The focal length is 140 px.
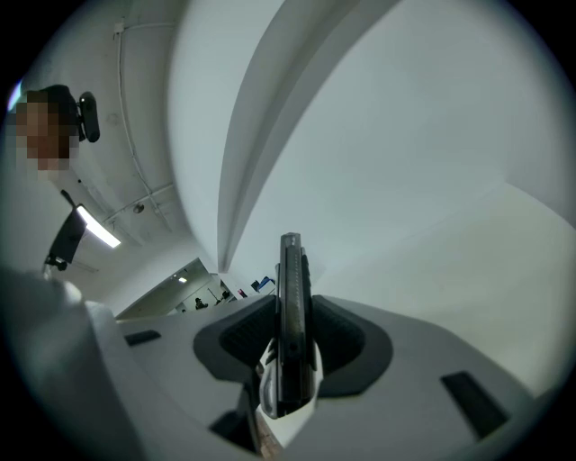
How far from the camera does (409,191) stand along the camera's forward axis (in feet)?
0.986

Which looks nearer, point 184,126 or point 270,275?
point 184,126

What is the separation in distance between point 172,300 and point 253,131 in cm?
715.7

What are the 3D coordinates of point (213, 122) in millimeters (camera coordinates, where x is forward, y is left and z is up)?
(442, 322, 453)

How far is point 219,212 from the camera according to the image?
87.8 cm

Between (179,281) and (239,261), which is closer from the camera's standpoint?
(239,261)

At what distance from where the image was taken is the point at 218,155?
1.734ft

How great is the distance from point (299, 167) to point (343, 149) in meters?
0.183

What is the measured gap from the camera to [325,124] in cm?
35.8

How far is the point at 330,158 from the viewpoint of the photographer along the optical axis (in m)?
0.407

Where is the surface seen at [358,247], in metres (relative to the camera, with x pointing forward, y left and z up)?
(0.497, -0.270, -0.072)

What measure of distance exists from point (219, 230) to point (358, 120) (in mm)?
1187

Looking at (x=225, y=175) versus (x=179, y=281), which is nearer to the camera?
(x=225, y=175)

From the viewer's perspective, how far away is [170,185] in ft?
6.153

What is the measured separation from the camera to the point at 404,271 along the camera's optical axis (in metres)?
0.333

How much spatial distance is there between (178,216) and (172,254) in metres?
0.908

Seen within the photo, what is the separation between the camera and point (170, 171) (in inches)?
65.27

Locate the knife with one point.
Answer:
(291, 323)
